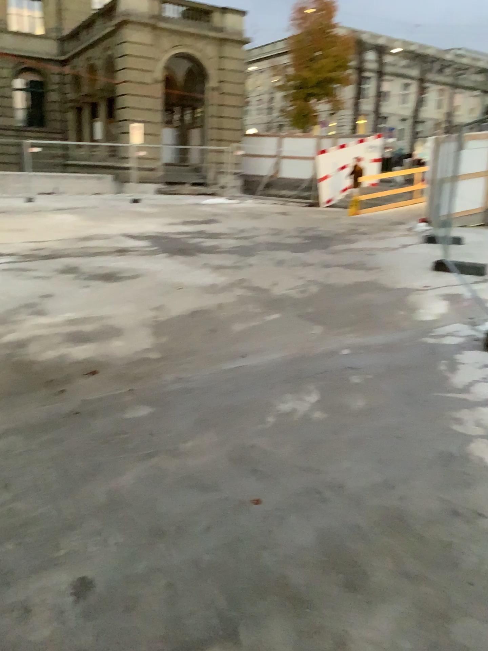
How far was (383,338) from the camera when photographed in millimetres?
4785

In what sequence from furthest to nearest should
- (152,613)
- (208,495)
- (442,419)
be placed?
(442,419) > (208,495) > (152,613)

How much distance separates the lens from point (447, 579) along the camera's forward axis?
2.01 m

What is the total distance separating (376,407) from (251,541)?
1.54 metres

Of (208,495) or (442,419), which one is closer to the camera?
(208,495)

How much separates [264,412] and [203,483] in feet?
2.82

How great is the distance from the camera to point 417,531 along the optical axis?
7.41 feet

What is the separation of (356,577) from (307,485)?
0.61 m

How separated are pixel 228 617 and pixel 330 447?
128 cm

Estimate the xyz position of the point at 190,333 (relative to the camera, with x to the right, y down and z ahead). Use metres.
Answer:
(-0.47, 0.13, 4.88)

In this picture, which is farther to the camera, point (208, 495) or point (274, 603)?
point (208, 495)

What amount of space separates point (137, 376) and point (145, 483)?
1392 millimetres

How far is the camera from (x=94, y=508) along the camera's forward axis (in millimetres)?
2389

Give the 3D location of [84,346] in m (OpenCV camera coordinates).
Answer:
(-1.33, 0.23, 4.50)

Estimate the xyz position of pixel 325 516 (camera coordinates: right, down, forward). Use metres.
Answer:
(0.36, 0.86, 2.36)

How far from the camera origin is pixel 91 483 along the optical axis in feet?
8.47

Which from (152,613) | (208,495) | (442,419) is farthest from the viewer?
(442,419)

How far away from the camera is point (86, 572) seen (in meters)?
2.02

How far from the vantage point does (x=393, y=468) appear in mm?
2744

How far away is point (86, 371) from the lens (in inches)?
156

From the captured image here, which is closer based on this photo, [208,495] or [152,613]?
[152,613]

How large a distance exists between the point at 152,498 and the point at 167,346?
2172mm

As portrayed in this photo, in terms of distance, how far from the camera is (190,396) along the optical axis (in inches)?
140
